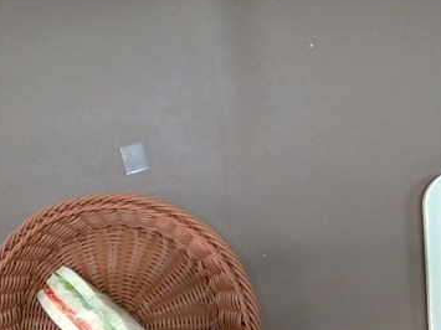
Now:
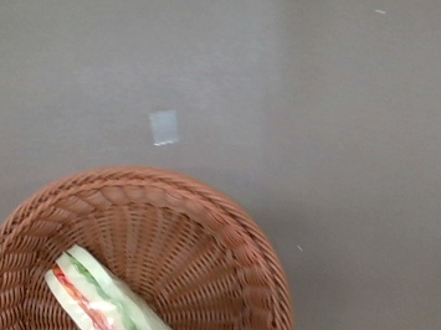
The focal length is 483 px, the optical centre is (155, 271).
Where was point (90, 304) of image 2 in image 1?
[76, 315]
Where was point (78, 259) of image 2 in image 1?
[65, 278]
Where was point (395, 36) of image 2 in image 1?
[327, 64]
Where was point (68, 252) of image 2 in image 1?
[57, 272]
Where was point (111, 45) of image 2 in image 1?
[82, 92]
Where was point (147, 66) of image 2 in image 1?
[114, 107]
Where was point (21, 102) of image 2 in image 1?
[9, 146]
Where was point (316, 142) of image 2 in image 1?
[268, 160]
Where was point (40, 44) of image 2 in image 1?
[22, 96]
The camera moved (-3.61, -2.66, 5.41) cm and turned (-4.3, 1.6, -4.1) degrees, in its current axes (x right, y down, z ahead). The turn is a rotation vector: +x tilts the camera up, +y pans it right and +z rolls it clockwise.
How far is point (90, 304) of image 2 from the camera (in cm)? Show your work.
Match in image 1: (76, 315)
Lens distortion: small
With the camera's turn undone = (76, 315) rotated by (4.3, -1.6, 4.1) degrees = (61, 273)
Shift in y = 273 − 304 = -31 px
Pixels from centre = 273 − 271 = 2 px
Depth = (focal length × move down − pixels from centre × move ahead) ÷ shift = (483 × (-2.66) − 2 × 5.41) ÷ (-31) = (-1284.78 − 10.82) ÷ (-31) = -1295.6 ÷ (-31) = 41.8 cm
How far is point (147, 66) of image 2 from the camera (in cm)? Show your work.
Match in image 1: (114, 107)
Lens distortion: small
With the camera's turn undone = (114, 107) rotated by (4.3, -1.6, 4.1) degrees = (113, 62)
Shift in x = 113 − 147 = -34 px
Pixels from centre = 113 − 155 = -42 px
Depth = (focal length × move right − pixels from centre × move ahead) ÷ shift = (483 × (-3.61) − (-42) × 5.41) ÷ (-34) = (-1743.63 − (-227.22)) ÷ (-34) = -1516.41 ÷ (-34) = 44.6 cm
